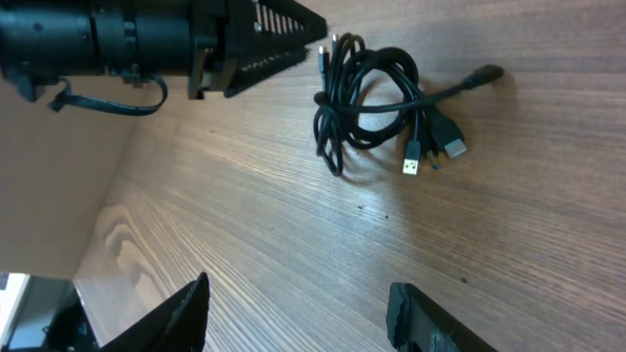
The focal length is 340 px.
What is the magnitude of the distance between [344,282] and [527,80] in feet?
0.75

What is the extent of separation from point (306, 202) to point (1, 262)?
0.75 metres

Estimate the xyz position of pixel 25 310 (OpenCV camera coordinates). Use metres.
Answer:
(-1.581, 0.740, 1.824)

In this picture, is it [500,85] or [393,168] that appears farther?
[393,168]

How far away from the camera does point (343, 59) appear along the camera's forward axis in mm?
330

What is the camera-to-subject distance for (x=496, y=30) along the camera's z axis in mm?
292

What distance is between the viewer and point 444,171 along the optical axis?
28.8cm

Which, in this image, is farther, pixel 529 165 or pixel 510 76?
pixel 510 76

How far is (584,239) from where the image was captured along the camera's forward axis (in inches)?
8.56

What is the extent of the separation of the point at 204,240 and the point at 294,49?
1.111ft

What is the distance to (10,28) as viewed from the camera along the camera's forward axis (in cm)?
18.0

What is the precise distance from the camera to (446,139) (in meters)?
0.28

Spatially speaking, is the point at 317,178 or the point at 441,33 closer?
the point at 441,33

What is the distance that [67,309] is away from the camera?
2000 millimetres

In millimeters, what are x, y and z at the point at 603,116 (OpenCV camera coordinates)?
(192, -39, 229)

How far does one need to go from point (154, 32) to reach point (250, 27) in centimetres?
5.9

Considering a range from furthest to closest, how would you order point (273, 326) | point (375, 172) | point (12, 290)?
point (12, 290)
point (273, 326)
point (375, 172)

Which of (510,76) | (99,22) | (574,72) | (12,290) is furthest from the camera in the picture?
(12,290)

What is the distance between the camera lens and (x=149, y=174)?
682 mm

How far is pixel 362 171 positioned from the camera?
343 millimetres

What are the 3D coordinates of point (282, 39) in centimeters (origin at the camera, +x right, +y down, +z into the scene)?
(-2.1, -9.4, 23.3)

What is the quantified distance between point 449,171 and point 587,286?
0.381 feet

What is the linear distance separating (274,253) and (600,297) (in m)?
0.28
